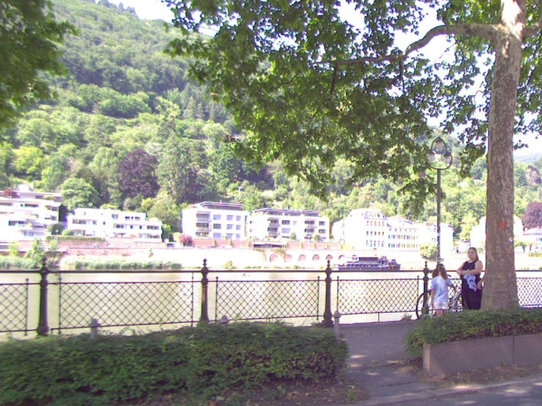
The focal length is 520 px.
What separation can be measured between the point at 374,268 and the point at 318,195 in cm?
545

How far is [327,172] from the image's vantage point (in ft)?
52.5

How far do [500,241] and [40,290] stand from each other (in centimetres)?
733

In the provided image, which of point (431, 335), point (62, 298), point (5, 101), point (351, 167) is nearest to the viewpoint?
point (431, 335)

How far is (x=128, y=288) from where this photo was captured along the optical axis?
29.7 feet

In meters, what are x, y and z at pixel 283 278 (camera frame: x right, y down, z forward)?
(0.26, 1.43, 10.21)

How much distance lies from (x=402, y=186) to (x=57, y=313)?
836cm

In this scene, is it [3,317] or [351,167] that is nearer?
[3,317]

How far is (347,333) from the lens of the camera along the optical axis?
9.15m

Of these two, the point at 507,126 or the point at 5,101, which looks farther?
the point at 5,101

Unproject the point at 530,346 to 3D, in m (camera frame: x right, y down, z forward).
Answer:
(3.82, 2.03, 7.04)

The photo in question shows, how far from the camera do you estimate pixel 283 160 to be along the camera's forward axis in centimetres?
1474

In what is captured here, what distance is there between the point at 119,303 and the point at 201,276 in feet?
4.57

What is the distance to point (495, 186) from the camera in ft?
26.4

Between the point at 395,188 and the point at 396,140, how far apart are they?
169 cm

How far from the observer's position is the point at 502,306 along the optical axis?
7.57m

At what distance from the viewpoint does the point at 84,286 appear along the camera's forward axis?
346 inches

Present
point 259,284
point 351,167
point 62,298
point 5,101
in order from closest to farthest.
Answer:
point 62,298
point 259,284
point 5,101
point 351,167

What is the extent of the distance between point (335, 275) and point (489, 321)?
13.7 feet

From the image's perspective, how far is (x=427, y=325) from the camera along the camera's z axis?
664cm

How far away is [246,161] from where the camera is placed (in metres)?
12.6

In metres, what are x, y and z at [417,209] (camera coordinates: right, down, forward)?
(3.96, 0.14, 13.51)

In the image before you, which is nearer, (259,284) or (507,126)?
(507,126)
